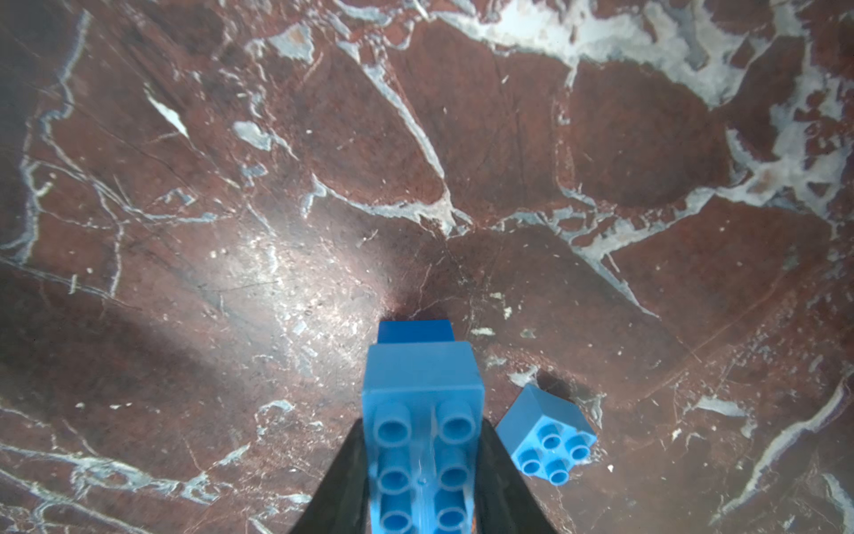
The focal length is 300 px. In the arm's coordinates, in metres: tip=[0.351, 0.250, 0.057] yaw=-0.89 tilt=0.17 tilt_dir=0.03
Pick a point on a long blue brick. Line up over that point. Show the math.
Long blue brick: pixel (422, 417)
Spot straight below the gripper: (421, 433)
Gap right in the image: about -0.001 m
Gap up in the image: about 0.016 m
Image right, in the arm's axes = (cos(yaw), sin(yaw)) = (cos(-0.89), sin(-0.89)) = (0.629, -0.777)
Image up, in the arm's axes = (-sin(yaw), cos(yaw)) = (0.777, 0.629)
Move = gap right * image right + gap up * image up = -0.001 * (0.629, -0.777) + 0.016 * (0.777, 0.629) = (0.012, 0.011) m
Target = tip + move = (0.351, 0.250) + (0.012, 0.011) = (0.363, 0.261) m
Length of the move = sqrt(0.012^2 + 0.011^2) = 0.016 m
Lined up already (within 0.02 m)? 0.016 < 0.02, so yes
